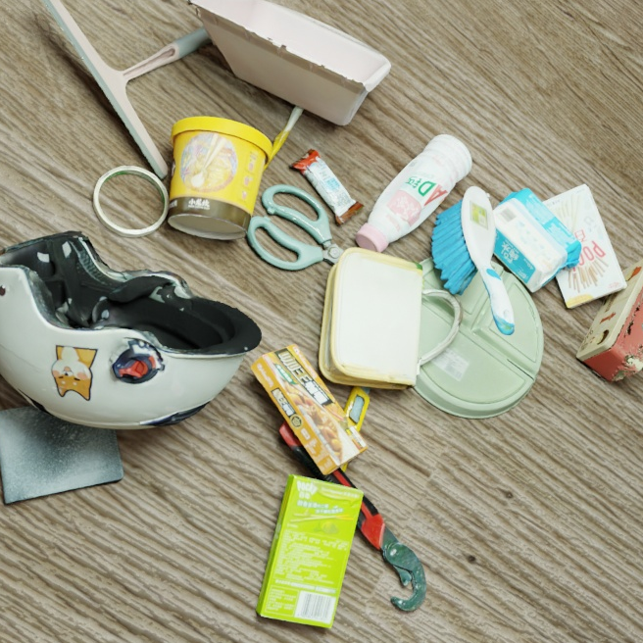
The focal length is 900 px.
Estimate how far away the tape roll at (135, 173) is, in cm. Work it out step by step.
Opposite edges: (91, 200), (168, 200)
Physical size: about 9.1 cm
Apparent size = 168 - 91 = 77 px
Distance from the camera = focal length * physical size / apparent size = 900 * 9.1 / 77 = 106.4 cm
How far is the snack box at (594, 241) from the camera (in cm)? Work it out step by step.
Opposite edges: (557, 194), (598, 298)
Physical size: about 15.7 cm
Apparent size = sqrt((598 - 557)^2 + (298 - 194)^2) = 112 px
Distance from the camera = focal length * physical size / apparent size = 900 * 15.7 / 112 = 126.2 cm
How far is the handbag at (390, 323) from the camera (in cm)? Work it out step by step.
Opposite edges: (321, 318), (460, 318)
Physical size: about 17.2 cm
Apparent size = 460 - 321 = 139 px
Distance from the camera = focal length * physical size / apparent size = 900 * 17.2 / 139 = 111.4 cm
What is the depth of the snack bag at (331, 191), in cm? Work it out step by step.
Opposite edges: (302, 157), (351, 217)
Physical size: about 10.0 cm
Apparent size = sqrt((351 - 302)^2 + (217 - 157)^2) = 77 px
Distance from the camera = focal length * physical size / apparent size = 900 * 10.0 / 77 = 116.9 cm
